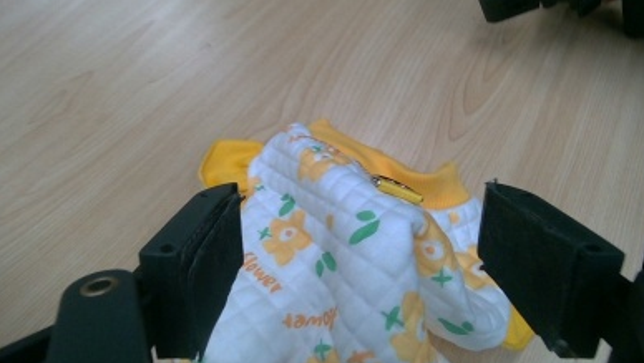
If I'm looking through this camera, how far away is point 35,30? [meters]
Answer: About 0.316m.
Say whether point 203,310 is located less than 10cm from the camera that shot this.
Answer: Yep.
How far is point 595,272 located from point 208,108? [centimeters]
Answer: About 26.0cm.
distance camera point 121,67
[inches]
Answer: About 11.6in.
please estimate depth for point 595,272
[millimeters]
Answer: About 65mm.
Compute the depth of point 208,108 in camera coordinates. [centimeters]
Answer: About 27.4cm.
